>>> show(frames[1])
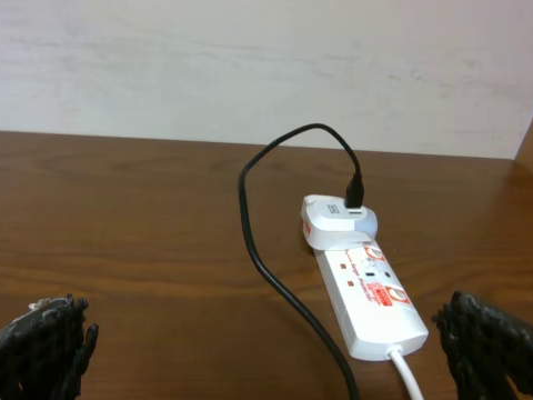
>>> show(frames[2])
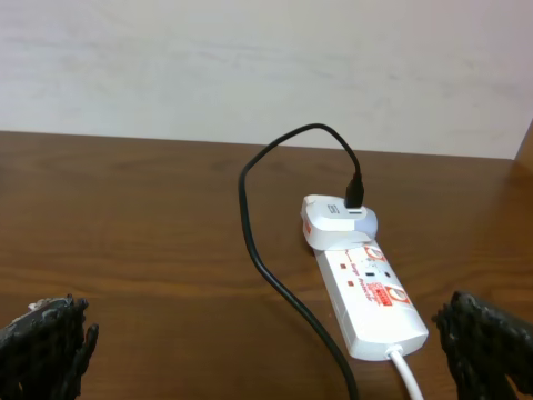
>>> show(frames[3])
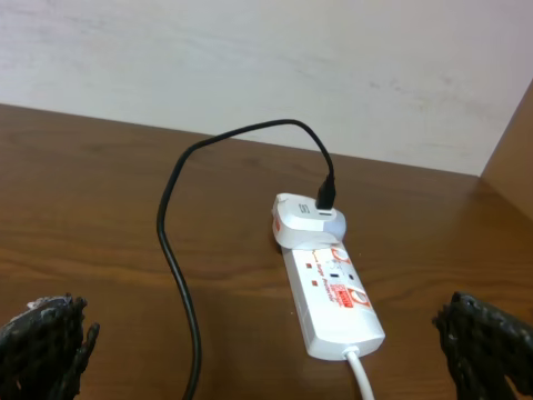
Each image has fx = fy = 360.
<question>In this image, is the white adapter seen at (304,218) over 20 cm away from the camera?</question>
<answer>yes</answer>
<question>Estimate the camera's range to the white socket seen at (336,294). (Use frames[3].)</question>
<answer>about 30.8 cm</answer>
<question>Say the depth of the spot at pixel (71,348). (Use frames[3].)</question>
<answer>about 8.2 cm</answer>
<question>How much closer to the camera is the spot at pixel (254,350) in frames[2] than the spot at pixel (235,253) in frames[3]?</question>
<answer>9.0 cm</answer>
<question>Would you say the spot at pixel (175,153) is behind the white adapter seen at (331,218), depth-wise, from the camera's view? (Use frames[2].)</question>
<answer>yes</answer>
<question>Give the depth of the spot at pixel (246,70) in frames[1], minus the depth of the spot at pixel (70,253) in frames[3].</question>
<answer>23.7 cm</answer>
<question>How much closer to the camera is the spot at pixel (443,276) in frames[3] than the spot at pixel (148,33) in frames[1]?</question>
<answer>11.2 cm</answer>
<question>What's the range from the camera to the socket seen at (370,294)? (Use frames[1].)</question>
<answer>about 30.3 cm</answer>
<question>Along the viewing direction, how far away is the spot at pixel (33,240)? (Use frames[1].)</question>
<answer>about 35.5 cm</answer>
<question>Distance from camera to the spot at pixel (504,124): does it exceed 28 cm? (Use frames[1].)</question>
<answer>yes</answer>
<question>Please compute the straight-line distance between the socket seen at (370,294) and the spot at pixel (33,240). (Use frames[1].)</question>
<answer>about 32.9 cm</answer>
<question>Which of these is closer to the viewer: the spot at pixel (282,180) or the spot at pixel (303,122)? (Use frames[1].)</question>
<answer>the spot at pixel (282,180)</answer>
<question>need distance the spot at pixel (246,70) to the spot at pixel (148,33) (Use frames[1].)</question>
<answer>about 15.2 cm</answer>
